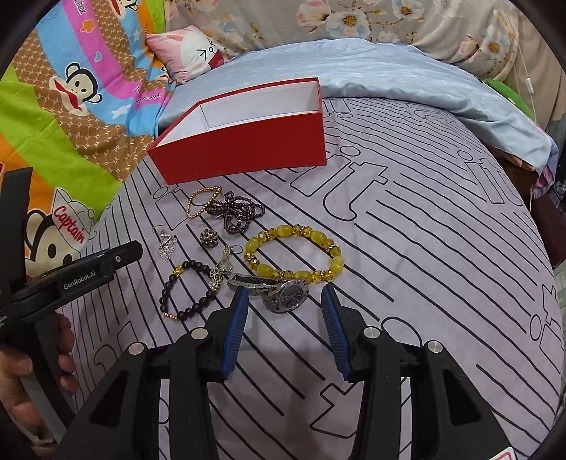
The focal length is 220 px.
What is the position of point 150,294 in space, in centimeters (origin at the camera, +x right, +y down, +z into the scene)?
(-13.3, 5.6, 18.5)

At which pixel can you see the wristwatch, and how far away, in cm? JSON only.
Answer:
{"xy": [283, 291], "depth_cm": 14.8}

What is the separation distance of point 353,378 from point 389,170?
22.2 cm

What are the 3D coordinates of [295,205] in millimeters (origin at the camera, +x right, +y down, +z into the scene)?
(11, -33, 213)

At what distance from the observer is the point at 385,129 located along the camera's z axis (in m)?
0.273

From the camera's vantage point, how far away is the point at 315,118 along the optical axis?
19.2 centimetres

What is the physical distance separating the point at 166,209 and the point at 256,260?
157 millimetres

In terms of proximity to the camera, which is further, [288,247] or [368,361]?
[288,247]

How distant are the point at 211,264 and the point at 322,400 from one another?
14.6cm

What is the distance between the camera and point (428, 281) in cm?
14.3

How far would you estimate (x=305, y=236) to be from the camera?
0.626 ft

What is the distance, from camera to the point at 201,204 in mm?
243

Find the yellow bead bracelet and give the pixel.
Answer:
[294, 252]

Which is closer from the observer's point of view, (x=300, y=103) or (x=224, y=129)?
(x=224, y=129)

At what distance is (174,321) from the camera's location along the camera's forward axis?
0.537ft

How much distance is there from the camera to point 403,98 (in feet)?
1.093

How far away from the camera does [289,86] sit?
31.0 centimetres

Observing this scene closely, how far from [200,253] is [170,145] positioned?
0.143 metres

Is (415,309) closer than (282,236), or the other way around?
(415,309)
